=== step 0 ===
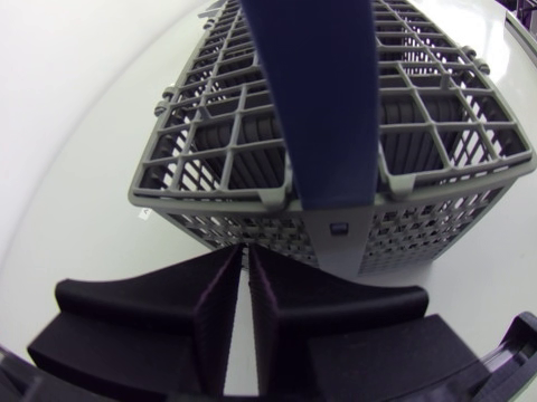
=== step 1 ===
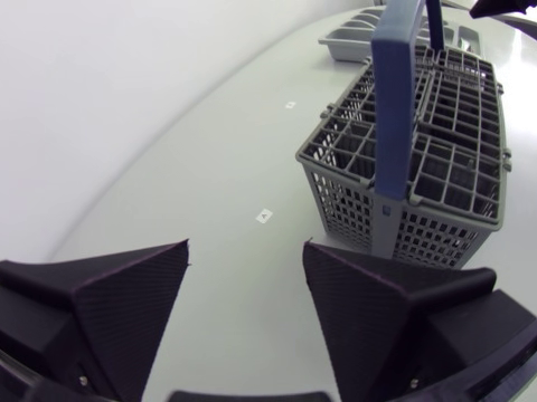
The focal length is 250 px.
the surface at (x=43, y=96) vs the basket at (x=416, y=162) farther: The surface at (x=43, y=96)
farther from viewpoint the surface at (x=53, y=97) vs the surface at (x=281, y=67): The surface at (x=281, y=67)
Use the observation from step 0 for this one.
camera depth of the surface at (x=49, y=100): 358 mm
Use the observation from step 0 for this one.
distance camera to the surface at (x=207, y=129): 102 mm
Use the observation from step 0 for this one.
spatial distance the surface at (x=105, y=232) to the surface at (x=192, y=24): 580 mm
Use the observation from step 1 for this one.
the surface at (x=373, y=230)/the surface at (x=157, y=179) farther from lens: The surface at (x=157, y=179)
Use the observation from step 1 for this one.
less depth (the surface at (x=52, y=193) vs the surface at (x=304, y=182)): The surface at (x=304, y=182)
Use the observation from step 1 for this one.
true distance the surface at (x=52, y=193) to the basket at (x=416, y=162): 611 mm
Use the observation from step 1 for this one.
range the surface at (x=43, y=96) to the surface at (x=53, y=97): 24 mm
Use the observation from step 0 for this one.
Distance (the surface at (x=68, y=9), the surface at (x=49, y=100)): 226 mm
